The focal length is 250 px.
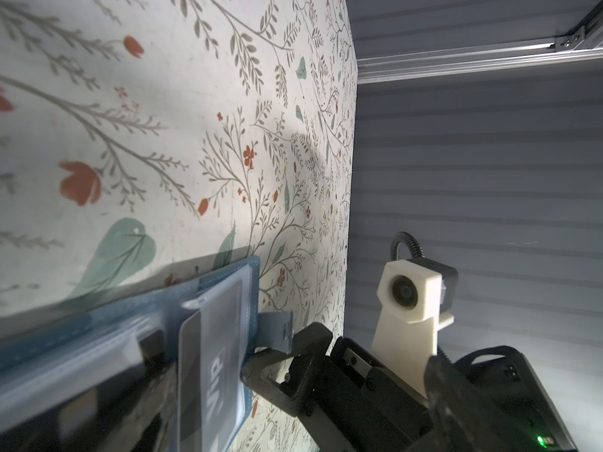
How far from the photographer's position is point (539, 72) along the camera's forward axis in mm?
545

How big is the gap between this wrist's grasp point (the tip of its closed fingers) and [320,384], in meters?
0.133

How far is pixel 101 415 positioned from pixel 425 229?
0.652 m

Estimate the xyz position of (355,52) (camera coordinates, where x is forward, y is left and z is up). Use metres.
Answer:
(0.606, -0.130, 0.386)

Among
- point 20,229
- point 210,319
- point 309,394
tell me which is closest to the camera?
point 20,229

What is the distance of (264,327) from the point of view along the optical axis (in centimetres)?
16.9

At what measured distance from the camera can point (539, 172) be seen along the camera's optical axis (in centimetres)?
54.4

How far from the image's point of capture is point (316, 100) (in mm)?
295

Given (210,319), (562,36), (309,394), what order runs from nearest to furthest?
(210,319)
(309,394)
(562,36)

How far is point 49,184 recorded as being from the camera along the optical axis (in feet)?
0.220

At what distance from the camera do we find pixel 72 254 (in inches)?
2.87

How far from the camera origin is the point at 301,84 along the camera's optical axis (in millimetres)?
244

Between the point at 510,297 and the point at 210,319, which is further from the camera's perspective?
the point at 510,297

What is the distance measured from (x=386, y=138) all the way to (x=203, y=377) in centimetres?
64.9

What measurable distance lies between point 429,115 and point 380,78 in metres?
0.149

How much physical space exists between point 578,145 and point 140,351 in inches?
31.09

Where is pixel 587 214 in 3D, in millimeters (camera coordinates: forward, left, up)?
(519, -587, 23)

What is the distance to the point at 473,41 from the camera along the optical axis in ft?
1.780

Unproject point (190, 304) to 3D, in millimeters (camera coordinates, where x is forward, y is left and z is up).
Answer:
(100, 43, -29)

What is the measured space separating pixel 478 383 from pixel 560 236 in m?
0.532

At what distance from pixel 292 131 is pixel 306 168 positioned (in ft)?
0.173

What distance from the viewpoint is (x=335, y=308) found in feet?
1.666

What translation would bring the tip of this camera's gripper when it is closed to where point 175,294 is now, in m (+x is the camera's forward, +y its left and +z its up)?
(0.004, 0.048, 0.026)

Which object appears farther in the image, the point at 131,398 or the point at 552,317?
the point at 552,317

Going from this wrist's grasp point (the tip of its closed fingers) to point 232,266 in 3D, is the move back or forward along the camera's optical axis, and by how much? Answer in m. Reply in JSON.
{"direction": "forward", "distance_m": 0.046}

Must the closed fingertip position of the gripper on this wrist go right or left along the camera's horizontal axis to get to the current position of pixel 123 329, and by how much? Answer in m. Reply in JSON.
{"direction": "left", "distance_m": 0.053}

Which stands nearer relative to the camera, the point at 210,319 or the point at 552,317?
the point at 210,319
